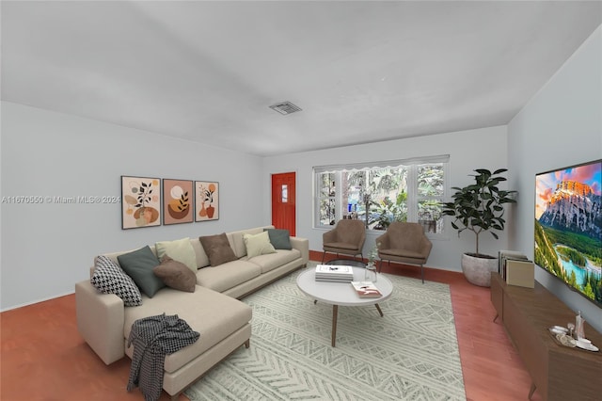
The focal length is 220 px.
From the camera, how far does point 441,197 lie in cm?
418

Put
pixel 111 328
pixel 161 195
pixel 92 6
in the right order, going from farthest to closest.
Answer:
1. pixel 161 195
2. pixel 111 328
3. pixel 92 6

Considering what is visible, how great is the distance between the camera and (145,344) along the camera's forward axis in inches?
58.5

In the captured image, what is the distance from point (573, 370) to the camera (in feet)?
4.00

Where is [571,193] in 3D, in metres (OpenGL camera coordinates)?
(2.04, 0.05, -1.68)

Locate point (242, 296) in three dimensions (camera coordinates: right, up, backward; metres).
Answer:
(-0.77, -1.26, -2.93)

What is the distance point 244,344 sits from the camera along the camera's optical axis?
204 cm

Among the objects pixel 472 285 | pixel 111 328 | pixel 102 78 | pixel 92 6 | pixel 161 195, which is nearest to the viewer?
pixel 92 6

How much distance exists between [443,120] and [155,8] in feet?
12.1

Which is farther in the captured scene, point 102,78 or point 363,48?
point 102,78

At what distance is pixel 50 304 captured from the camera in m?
2.81

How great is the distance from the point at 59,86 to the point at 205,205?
9.24 feet

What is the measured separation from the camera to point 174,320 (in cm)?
164

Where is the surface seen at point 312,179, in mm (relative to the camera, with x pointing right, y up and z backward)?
(290, 523, -5520)

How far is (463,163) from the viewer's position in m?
3.93

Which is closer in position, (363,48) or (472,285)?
(363,48)

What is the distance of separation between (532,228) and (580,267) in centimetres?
132

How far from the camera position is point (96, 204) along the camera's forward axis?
332 centimetres

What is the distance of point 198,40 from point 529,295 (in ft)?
11.3

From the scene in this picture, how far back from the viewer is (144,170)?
12.6ft

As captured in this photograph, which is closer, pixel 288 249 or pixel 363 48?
pixel 363 48

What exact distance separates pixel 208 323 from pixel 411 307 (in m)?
2.33

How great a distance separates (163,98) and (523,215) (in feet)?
15.6
